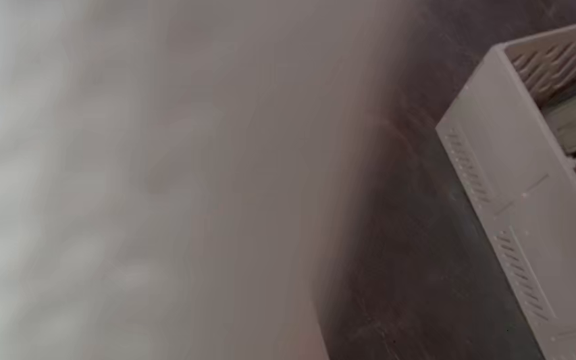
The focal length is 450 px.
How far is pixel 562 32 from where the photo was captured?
32.6cm

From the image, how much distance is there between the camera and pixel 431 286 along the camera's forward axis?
33.8 cm

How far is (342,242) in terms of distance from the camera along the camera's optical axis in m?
0.345

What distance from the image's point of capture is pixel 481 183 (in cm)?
35.3

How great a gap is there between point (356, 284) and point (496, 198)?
0.107m

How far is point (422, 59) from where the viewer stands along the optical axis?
424 millimetres

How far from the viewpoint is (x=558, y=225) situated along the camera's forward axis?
0.966 feet

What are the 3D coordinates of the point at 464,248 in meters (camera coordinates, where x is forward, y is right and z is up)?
(0.354, 0.123, -0.048)

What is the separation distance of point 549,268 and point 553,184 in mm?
51

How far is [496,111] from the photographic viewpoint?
12.79 inches

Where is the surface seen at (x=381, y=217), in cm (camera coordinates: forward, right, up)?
(35.7, 6.6, -2.8)

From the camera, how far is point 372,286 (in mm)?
334

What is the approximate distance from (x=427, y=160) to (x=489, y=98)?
67 mm

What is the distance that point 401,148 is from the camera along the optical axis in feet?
1.261

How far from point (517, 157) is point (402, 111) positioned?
0.106 meters

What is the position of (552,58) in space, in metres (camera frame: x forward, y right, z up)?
(0.346, 0.169, 0.072)
